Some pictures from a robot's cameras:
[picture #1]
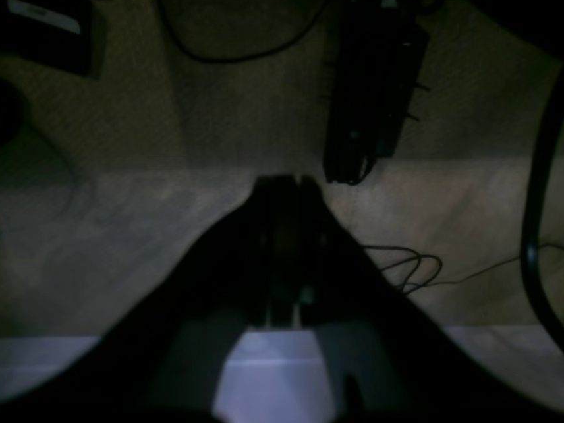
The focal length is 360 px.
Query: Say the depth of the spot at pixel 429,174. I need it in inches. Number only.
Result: 7.3
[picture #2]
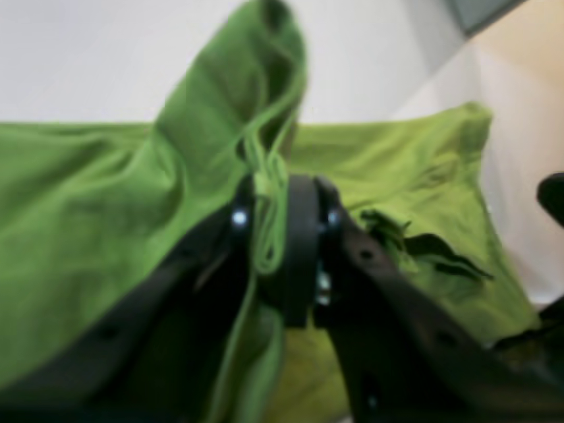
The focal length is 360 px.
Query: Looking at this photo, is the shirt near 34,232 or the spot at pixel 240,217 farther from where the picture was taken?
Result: shirt near 34,232
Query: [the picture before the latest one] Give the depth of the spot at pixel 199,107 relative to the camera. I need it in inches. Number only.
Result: 5.9
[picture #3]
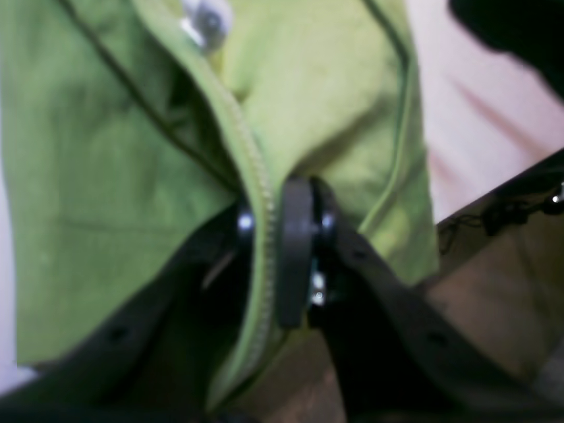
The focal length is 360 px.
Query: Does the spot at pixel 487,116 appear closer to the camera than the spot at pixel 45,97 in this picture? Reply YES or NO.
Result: NO
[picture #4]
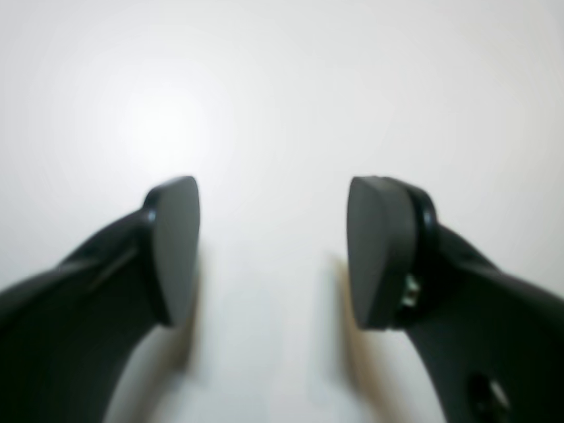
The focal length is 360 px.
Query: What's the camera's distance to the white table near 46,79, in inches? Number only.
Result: 6.2
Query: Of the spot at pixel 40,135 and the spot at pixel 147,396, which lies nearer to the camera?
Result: spot at pixel 147,396
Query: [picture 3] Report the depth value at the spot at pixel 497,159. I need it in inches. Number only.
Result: 12.4
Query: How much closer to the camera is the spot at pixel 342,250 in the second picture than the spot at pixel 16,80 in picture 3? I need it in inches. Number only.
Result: 1.5
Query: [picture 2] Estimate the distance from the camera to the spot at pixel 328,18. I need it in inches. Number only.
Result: 13.1
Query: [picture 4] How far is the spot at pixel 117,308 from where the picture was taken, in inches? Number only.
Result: 2.9
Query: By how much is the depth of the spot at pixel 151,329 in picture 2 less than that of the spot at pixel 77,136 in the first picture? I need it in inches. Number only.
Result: 3.7
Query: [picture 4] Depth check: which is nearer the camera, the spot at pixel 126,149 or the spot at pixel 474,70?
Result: spot at pixel 126,149
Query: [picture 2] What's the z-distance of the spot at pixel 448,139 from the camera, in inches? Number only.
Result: 13.4
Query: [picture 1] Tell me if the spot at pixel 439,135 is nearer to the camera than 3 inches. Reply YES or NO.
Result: NO
